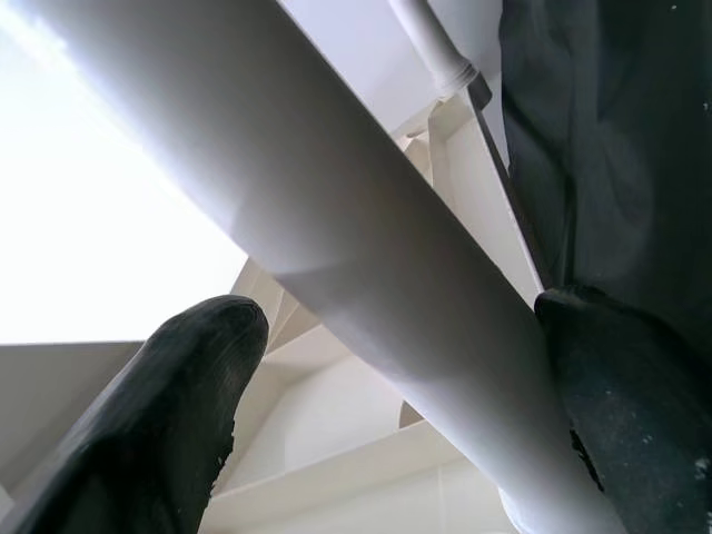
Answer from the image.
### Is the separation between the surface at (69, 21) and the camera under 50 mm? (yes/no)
No

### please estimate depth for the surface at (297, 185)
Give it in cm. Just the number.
7.0

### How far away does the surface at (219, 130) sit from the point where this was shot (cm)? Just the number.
6.7

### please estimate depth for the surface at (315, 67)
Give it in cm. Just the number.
7.3

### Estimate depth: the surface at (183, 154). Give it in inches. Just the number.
2.7

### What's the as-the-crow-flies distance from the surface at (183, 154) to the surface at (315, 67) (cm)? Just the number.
2.5

